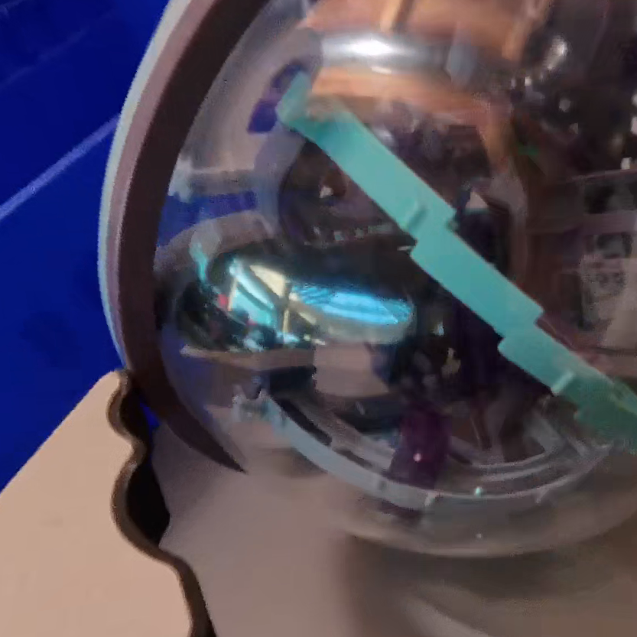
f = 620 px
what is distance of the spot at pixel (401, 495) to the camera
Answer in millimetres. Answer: ~117 millimeters
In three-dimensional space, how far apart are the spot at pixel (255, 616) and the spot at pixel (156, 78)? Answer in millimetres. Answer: ~156 millimeters
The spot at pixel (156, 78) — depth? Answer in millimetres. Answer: ~107 millimeters
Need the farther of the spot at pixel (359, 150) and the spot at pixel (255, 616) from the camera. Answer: The spot at pixel (255, 616)
